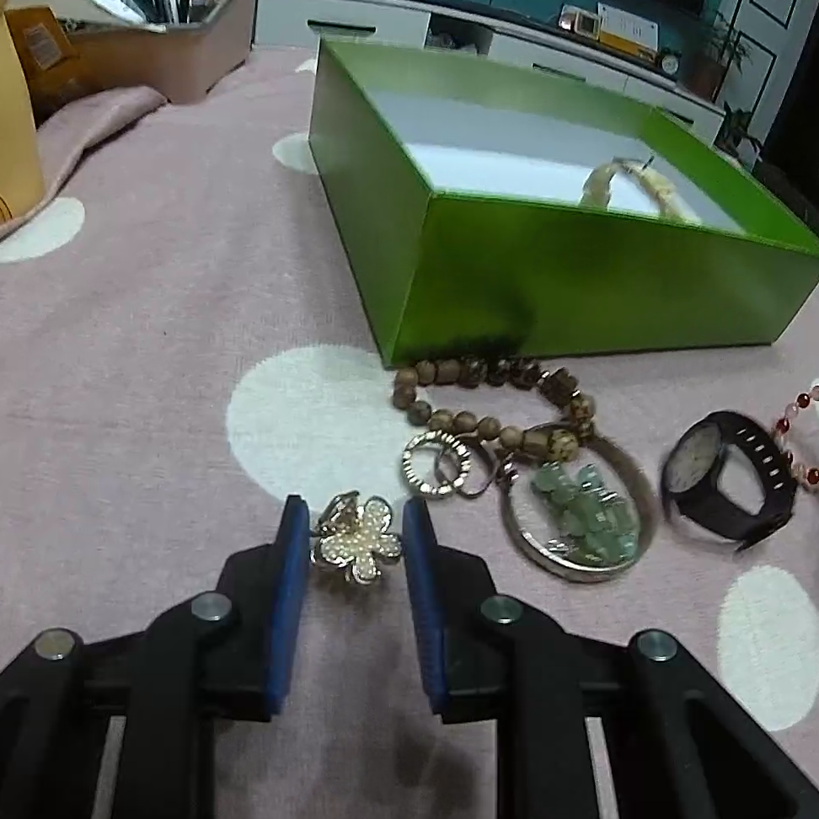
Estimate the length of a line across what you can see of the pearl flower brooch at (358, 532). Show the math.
Actual span ≈ 2.0 cm
Edges: (348, 580), (367, 498)
Apparent span = √((367 − 348)² + (580 − 498)²) = 84 px
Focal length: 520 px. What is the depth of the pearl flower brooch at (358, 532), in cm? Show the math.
Depth = focal length × actual span / apparent span = 520 × 2.0 / 84 = 12.4 cm
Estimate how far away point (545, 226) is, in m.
0.151
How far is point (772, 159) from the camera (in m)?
2.026
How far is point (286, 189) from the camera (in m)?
0.269
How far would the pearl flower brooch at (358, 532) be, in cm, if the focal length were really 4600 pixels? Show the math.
Depth = focal length × actual span / apparent span = 4600 × 2.0 / 84 = 109.5 cm
